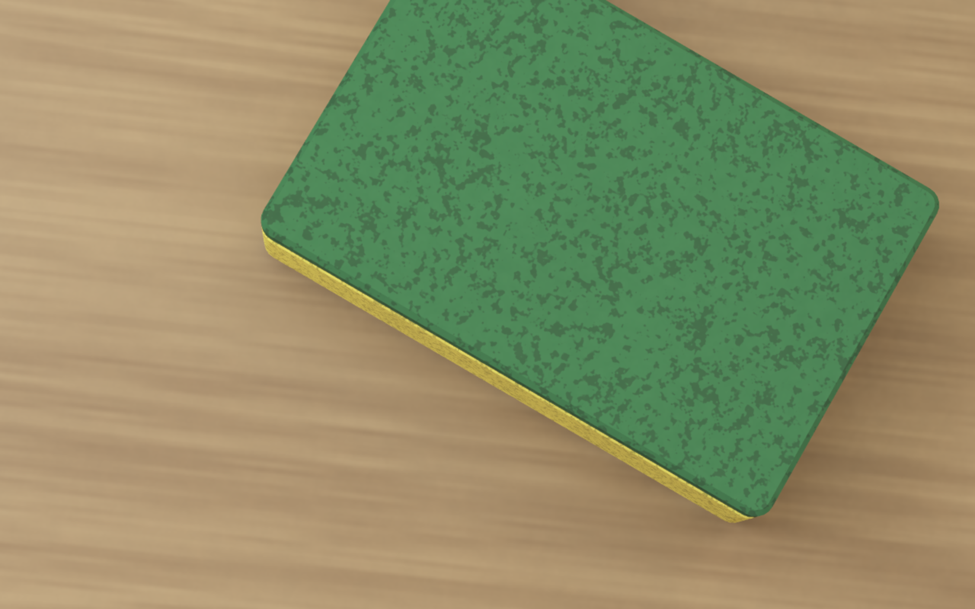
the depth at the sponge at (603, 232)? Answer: 45.0 cm
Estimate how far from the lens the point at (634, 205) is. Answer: 45.1 cm
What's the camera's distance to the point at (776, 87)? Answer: 48.4 cm
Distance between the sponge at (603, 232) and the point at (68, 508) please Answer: 10.7 cm
